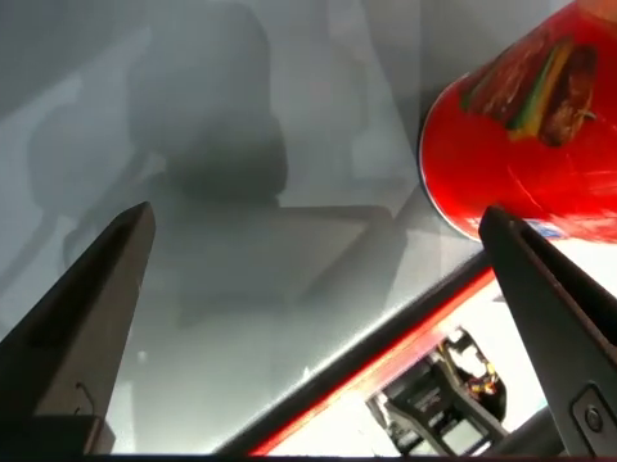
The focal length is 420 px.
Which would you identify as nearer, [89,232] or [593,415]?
[593,415]

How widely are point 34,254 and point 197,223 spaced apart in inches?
2.28

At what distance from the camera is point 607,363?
0.257 ft

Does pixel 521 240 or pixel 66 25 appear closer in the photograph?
pixel 521 240

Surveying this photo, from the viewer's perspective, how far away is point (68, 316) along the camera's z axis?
84 mm

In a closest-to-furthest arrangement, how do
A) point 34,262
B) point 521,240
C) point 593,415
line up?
point 593,415
point 521,240
point 34,262

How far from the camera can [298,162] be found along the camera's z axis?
0.16m

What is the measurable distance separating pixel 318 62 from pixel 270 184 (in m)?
0.05

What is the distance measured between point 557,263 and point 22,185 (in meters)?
0.17

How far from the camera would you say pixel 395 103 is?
0.16 meters

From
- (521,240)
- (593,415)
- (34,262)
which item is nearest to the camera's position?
(593,415)

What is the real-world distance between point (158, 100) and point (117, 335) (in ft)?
0.30

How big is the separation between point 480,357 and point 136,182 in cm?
100.2

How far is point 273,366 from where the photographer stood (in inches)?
6.02

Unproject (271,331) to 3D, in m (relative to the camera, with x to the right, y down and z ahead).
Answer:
(-0.014, 0.037, 0.154)

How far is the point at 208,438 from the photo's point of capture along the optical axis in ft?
0.49

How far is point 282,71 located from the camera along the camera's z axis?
15.8cm

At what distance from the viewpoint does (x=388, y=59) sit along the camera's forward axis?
0.536 feet

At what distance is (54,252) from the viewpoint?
14.5 centimetres

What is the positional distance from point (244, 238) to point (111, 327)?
0.07m

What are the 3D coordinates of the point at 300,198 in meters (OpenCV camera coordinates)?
(-0.003, -0.012, 0.157)

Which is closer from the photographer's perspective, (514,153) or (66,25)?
(514,153)

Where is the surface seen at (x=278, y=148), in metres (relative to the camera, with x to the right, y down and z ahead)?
(-0.011, -0.031, 0.157)
